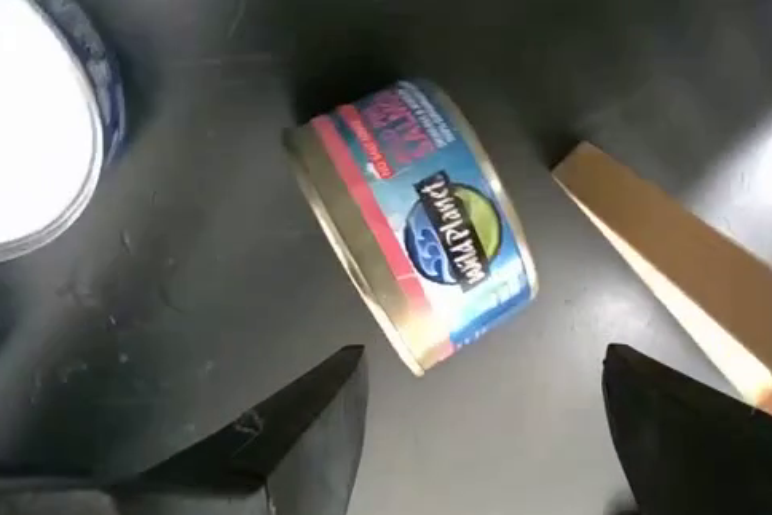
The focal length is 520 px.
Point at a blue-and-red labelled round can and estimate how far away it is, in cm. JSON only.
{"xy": [397, 177], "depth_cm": 12.0}
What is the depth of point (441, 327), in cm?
12.8
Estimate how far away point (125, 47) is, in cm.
15.1
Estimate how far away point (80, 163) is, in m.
0.14
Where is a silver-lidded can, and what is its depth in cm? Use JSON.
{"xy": [32, 120], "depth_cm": 12.8}
